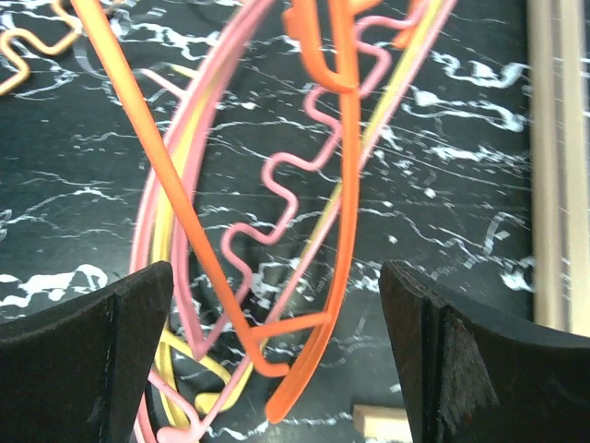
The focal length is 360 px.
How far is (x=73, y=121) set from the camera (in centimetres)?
25.4

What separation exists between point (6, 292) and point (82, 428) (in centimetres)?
19.6

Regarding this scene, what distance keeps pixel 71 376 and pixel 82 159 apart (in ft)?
0.694

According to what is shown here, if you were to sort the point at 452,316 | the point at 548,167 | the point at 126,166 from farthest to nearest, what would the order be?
the point at 548,167, the point at 126,166, the point at 452,316

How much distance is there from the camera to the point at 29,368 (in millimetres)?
67

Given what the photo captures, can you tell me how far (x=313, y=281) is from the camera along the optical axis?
0.253 metres

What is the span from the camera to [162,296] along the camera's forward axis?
0.136 m

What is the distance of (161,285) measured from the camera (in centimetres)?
13.6

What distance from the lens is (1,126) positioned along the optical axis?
0.247 meters

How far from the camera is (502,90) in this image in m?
0.306

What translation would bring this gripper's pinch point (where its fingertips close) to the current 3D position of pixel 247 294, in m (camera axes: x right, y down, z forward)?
(-0.025, 0.031, 0.096)

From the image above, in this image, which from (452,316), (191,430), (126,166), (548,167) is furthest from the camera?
(548,167)

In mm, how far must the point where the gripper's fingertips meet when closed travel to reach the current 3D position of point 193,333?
104

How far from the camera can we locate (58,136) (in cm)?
25.1

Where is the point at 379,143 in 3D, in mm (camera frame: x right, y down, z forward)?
(65, -63, 281)

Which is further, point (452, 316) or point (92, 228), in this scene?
point (92, 228)

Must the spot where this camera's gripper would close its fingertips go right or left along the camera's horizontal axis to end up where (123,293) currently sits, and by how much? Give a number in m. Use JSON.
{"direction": "left", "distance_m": 0.042}

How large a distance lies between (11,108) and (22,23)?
0.067 m

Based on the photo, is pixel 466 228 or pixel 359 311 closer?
pixel 359 311

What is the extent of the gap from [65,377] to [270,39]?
0.912 ft

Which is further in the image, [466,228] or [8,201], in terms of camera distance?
[466,228]

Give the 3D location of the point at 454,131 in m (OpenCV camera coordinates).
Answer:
(0.128, -0.075, 0.292)

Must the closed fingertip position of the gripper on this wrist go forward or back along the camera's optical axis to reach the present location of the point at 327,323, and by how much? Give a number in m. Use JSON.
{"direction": "forward", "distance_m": 0.070}

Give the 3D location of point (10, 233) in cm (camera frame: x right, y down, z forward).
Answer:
(-18.6, 0.6, 23.4)

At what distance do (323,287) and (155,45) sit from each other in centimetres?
22.0

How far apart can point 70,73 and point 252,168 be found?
0.489 feet

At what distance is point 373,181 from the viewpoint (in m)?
0.274
